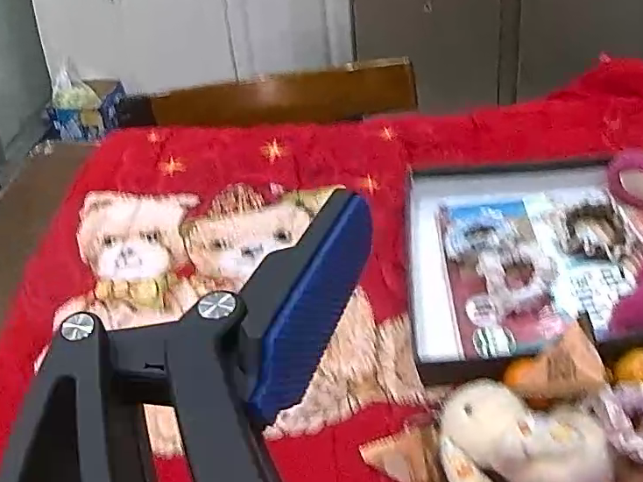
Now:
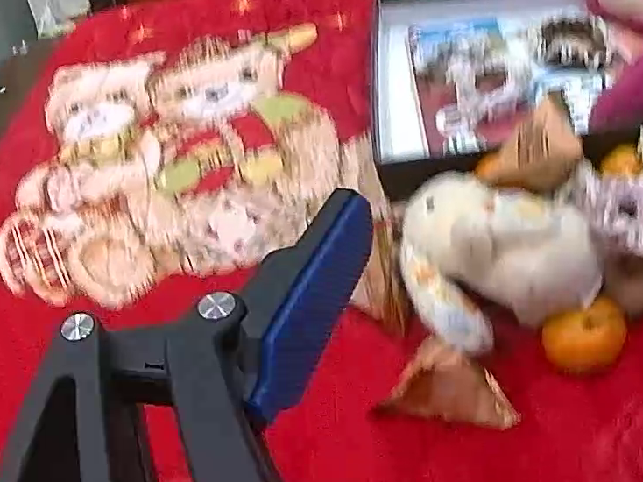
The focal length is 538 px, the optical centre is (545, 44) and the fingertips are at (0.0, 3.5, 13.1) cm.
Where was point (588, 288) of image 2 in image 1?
out of view
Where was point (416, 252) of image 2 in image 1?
[455, 449]
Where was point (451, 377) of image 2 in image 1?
out of view
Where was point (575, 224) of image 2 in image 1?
[595, 440]
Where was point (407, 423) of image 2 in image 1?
out of view
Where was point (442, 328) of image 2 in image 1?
out of view
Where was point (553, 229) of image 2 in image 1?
[578, 448]
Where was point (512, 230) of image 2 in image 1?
[544, 448]
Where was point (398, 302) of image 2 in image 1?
out of view
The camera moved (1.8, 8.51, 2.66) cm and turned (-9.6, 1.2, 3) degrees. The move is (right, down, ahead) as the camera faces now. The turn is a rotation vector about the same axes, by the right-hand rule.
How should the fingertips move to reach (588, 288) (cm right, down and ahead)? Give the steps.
Same point in image 1: out of view, so can't triangulate
Depth: about 22.7 cm
Right of the camera: about 2.0 cm
Down from the camera: about 11.1 cm
From the fingertips = (right, down, depth) - fingertips = (2.0, 11.1, 22.7) - (0.0, 3.5, 13.1) = (2.0, 7.6, 9.6) cm
If I closed now, would that point be between the fingertips? no
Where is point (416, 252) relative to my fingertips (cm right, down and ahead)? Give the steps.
Same point in image 1: (455, 449)
Lens distortion: too large to triangulate
Depth: about 23.9 cm
Right of the camera: about -6.2 cm
Down from the camera: about 10.0 cm
From the fingertips = (right, down, depth) - fingertips = (-6.2, 10.0, 23.9) - (0.0, 3.5, 13.1) = (-6.2, 6.5, 10.8) cm
If I closed now, would that point be between the fingertips? no
